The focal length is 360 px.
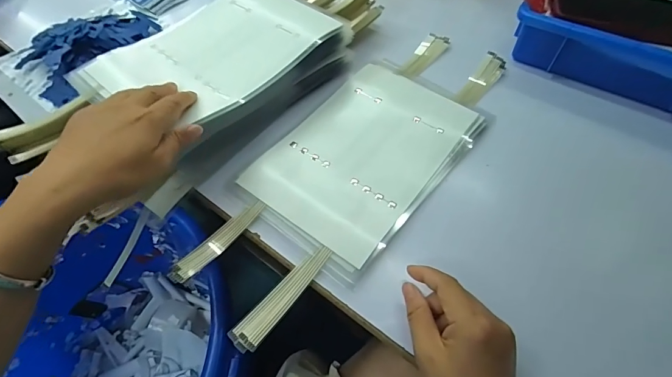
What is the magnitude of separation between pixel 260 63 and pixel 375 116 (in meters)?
0.154

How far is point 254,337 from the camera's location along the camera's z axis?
31.8 cm

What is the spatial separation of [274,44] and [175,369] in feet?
2.440

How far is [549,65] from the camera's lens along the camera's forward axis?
0.502 m

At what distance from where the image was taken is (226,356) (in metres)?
0.496

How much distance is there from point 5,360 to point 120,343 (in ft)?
2.431

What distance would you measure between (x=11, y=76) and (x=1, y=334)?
438 mm

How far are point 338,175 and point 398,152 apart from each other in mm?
81

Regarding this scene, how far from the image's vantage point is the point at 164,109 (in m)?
0.330

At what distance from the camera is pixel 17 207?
0.833 feet

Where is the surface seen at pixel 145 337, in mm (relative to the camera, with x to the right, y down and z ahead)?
(-480, 376, 915)

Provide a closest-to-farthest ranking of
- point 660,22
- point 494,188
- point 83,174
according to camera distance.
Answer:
1. point 83,174
2. point 660,22
3. point 494,188

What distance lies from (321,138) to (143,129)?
0.202 metres

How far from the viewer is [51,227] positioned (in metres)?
0.260

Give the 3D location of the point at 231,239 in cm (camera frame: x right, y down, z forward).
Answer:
(-10.9, 5.3, 37.6)

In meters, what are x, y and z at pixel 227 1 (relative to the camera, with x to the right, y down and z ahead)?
(-0.147, -0.253, 0.491)

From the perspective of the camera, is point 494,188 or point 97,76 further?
point 494,188

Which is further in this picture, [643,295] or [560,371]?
[560,371]

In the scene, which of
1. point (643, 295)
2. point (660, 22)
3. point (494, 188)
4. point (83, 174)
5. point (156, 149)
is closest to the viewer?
point (83, 174)

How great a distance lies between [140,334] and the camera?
92.1 centimetres

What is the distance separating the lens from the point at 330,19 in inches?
18.30

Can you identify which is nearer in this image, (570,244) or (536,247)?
(570,244)

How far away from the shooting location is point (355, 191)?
1.318ft
